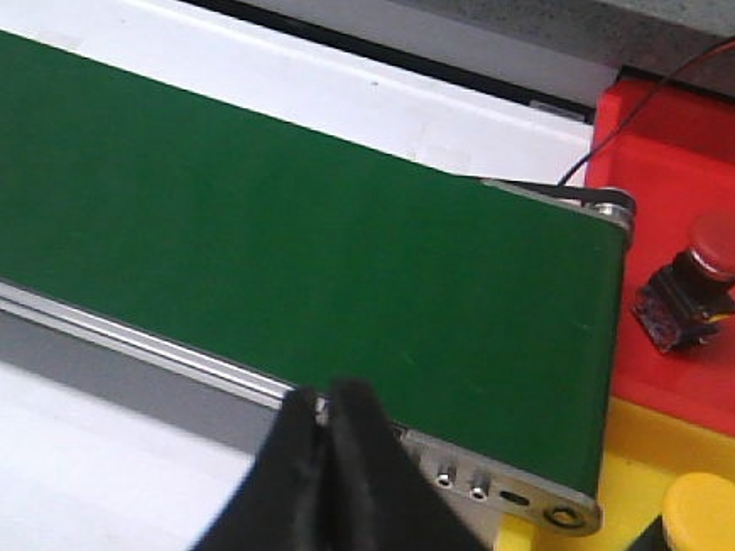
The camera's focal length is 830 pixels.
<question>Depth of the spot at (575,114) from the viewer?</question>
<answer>around 58.6 cm</answer>
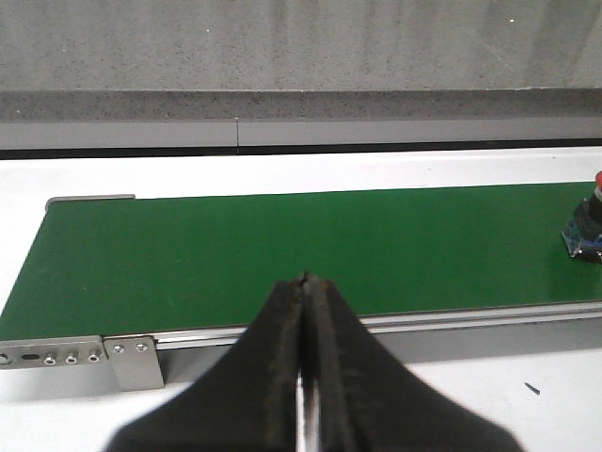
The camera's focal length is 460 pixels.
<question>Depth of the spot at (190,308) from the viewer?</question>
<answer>around 34.5 cm</answer>
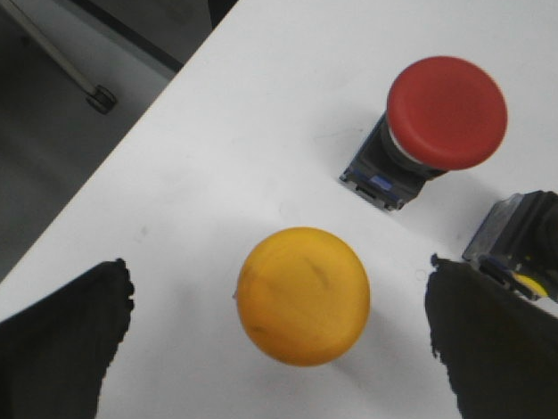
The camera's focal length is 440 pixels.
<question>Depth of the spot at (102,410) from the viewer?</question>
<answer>around 18.4 cm</answer>
